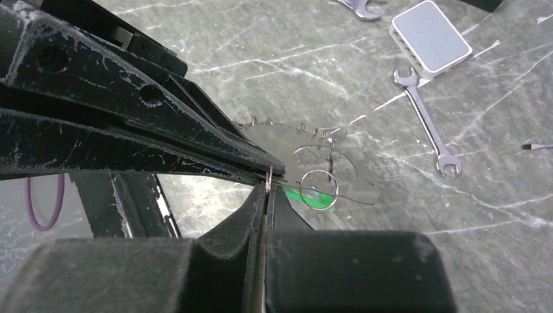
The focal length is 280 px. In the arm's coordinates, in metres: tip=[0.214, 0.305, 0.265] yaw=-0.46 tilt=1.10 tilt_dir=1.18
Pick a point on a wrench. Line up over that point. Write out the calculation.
Wrench: pixel (407, 83)
Spot straight below the gripper: (301, 209)
Gap right in the picture ≈ 0.158 m
Gap up in the picture ≈ 0.181 m
Picture right, in the arm's axes = (cos(yaw), sin(yaw)) = (cos(-0.46), sin(-0.46)) = (0.896, -0.444)
Picture up, in the arm's axes = (-sin(yaw), cos(yaw)) = (0.444, 0.896)
Move = gap right * picture right + gap up * picture up = 0.158 * (0.896, -0.444) + 0.181 * (0.444, 0.896) = (0.222, 0.092) m
Goal = tip + move = (0.214, 0.305) + (0.222, 0.092) = (0.436, 0.397) m
Length of the move = sqrt(0.222^2 + 0.092^2) = 0.240 m
Lined up already (within 0.02 m)? 0.240 >= 0.02, so no
